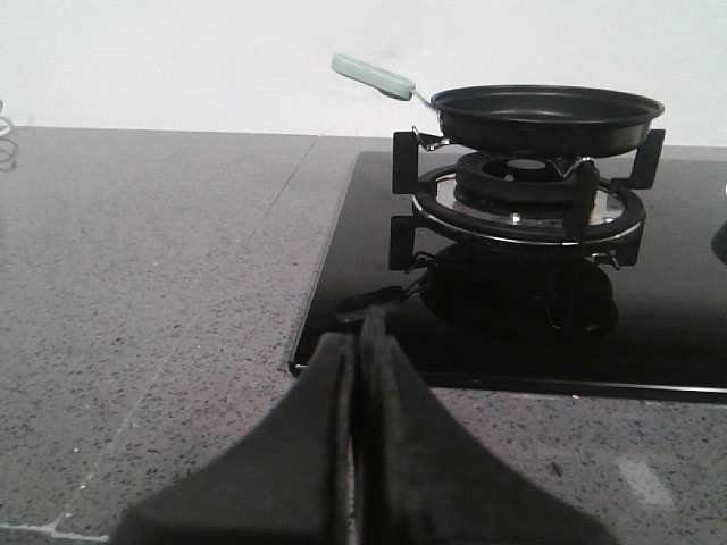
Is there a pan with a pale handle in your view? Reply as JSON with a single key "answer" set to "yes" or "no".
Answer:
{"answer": "yes"}
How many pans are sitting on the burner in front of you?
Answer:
There is one pan on the burner.
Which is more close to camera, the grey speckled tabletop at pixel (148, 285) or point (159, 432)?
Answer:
point (159, 432)
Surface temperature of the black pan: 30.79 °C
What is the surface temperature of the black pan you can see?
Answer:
30.79 °C
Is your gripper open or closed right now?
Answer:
It looks closed.
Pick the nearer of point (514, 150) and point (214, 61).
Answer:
point (514, 150)
